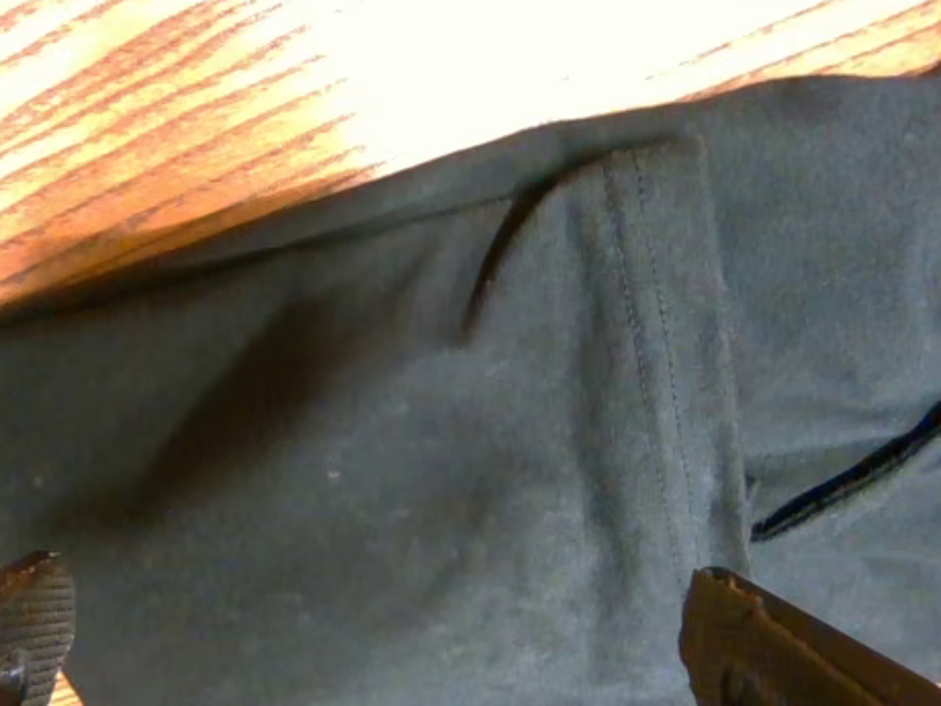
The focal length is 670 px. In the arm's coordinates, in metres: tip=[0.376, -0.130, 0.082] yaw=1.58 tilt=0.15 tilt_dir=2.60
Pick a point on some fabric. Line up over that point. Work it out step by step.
Fabric: at (383, 443)
Going straight down, the gripper lands at: (356, 402)
Offset right in the picture ≈ 0.007 m
Offset up in the picture ≈ -0.012 m
Picture right, in the arm's axes = (cos(yaw), sin(yaw)) = (cos(1.58), sin(1.58)) = (-0.009, 1.000)
Picture up, in the arm's axes = (-sin(yaw), cos(yaw)) = (-1.000, -0.009)
Move = offset right * picture right + offset up * picture up = 0.007 * (-0.009, 1.000) + (-0.012) * (-1.000, -0.009) = (0.012, 0.007) m
Target = tip + move = (0.376, -0.130) + (0.012, 0.007) = (0.388, -0.123) m
Length of the move = sqrt(0.012^2 + 0.007^2) = 0.014 m
Lined up already (within 0.02 m)? 0.014 < 0.02, so yes
